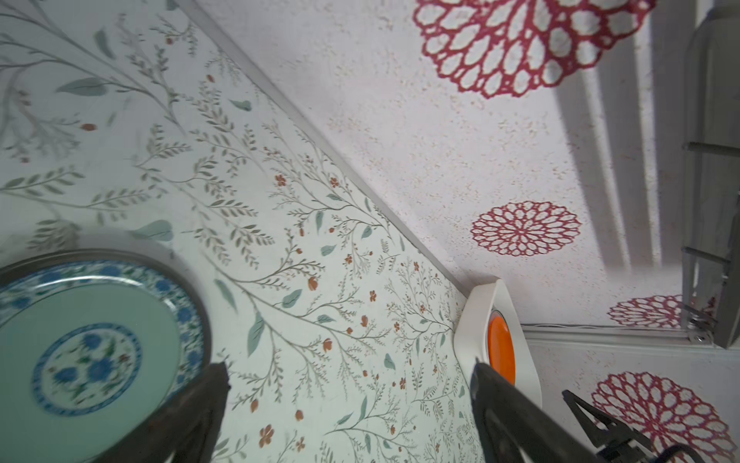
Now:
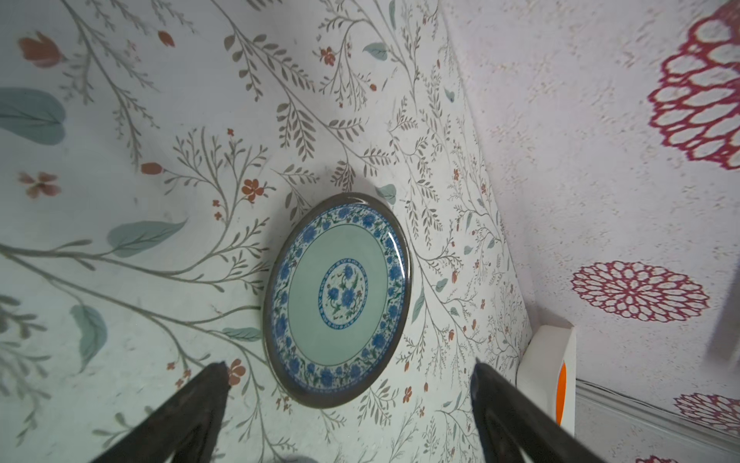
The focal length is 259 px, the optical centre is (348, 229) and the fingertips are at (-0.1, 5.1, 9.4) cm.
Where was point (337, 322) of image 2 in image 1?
[85, 405]
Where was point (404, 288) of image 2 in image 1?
[201, 328]
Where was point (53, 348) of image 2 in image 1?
out of view
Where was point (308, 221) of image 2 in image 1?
out of view
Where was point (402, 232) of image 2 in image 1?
[182, 268]
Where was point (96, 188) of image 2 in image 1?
out of view
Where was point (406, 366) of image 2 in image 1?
[254, 405]
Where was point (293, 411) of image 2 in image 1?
out of view
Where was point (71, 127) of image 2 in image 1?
out of view
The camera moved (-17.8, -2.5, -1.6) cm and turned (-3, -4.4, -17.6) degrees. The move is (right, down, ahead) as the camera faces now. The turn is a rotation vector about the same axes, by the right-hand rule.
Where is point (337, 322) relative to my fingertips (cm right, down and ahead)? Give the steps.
Same point in image 1: (85, 405)
Lens distortion: small
Corrected for the turn = (85, 405) rotated by (3, 4.4, 17.6) degrees = (94, 299)
Parallax in x = 94 - 337 = -243 px
Pixels from centre = 94 - 348 = -254 px
Depth = (focal length * move right - pixels from centre * move ahead) / parallax = (259 * (-17.8) - (-254) * (-1.6)) / (-243) = (-4610.2 - 406.4) / (-243) = -5016.6 / (-243) = 20.6 cm
Right of the camera ≈ -0.8 cm
Down from the camera ≈ 6.9 cm
From the fingertips = (right, down, depth) - fingertips = (-0.8, 6.9, 20.6) - (-0.1, 5.1, 9.4) = (-0.7, 1.8, 11.2) cm
Would closing now pinch that exact spot? no
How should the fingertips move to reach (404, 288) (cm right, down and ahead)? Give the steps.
Same point in image 1: (201, 328)
Lens distortion: small
Corrected for the turn = (201, 328) rotated by (3, 4.4, 17.6) degrees = (208, 266)
Parallax in x = 208 - 404 = -196 px
Pixels from centre = 208 - 348 = -140 px
Depth = (focal length * move right - pixels from centre * move ahead) / parallax = (259 * (-17.8) - (-140) * (-1.6)) / (-196) = (-4610.2 - 224) / (-196) = -4834.2 / (-196) = 24.7 cm
Right of the camera ≈ 5.4 cm
Down from the camera ≈ 5.2 cm
From the fingertips = (right, down, depth) - fingertips = (5.4, 5.2, 24.7) - (-0.1, 5.1, 9.4) = (5.5, 0.1, 15.3) cm
Would closing now pinch that exact spot? no
